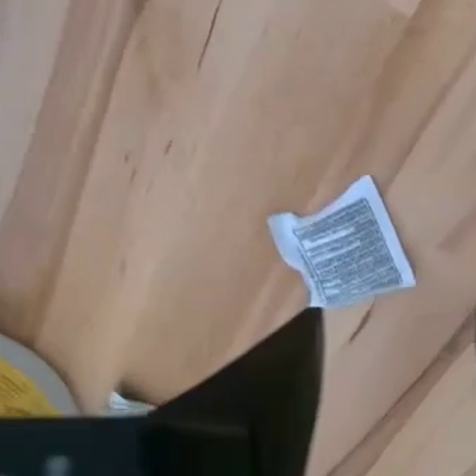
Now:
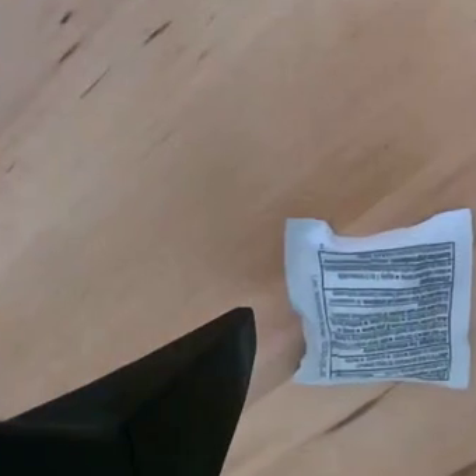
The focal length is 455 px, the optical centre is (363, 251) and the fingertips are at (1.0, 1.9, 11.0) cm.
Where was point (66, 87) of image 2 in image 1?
[138, 192]
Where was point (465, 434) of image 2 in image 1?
[436, 316]
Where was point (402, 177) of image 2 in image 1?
[322, 171]
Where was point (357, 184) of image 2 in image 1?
[298, 185]
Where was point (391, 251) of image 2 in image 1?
[330, 216]
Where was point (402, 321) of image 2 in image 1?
[356, 254]
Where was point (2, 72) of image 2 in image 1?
[109, 196]
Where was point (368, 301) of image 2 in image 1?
[331, 249]
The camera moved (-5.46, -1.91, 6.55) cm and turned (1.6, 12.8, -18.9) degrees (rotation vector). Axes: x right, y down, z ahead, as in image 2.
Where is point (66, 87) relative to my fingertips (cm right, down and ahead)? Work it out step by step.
In image 1: (138, 192)
Lens distortion: small
Corrected for the turn = (138, 192) rotated by (-1.6, -12.8, 18.9) degrees = (33, 100)
Shift in x = 33 − 66 = -33 px
Pixels from centre = 33 − 363 = -330 px
Depth = (focal length × move right − pixels from centre × move ahead) / shift = (455 × (-5.46) − (-330) × 6.55) / (-33) = (-2484.3 − (-2161.5)) / (-33) = -322.8 / (-33) = 9.8 cm
Right of the camera = (x − centre x) × depth / focal length = (66 − 363) × 9.8 / 455 = -6.4 cm
Down from the camera = (y − centre y) × depth / focal length = (87 − 251) × 9.8 / 455 = -3.5 cm
From the fingertips = (right, down, depth) − fingertips = (-6.4, -3.5, 9.8) − (1.0, 1.9, 11.0) = (-7.4, -5.4, -1.2) cm
Between the fingers? no
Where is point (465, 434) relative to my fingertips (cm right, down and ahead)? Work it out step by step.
In image 1: (436, 316)
Lens distortion: small
Corrected for the turn = (436, 316) rotated by (-1.6, -12.8, 18.9) degrees = (309, 332)
Shift in x = 309 − 465 = -156 px
Pixels from centre = 309 − 363 = -54 px
Depth = (focal length × move right − pixels from centre × move ahead) / shift = (455 × (-5.46) − (-54) × 6.55) / (-156) = (-2484.3 − (-353.7)) / (-156) = -2130.6 / (-156) = 13.7 cm
Right of the camera = (x − centre x) × depth / focal length = (465 − 363) × 13.7 / 455 = 3.1 cm
Down from the camera = (y − centre y) × depth / focal length = (434 − 251) × 13.7 / 455 = 5.5 cm
From the fingertips = (right, down, depth) − fingertips = (3.1, 5.5, 13.7) − (1.0, 1.9, 11.0) = (2.1, 3.6, 2.7) cm
Between the fingers? no
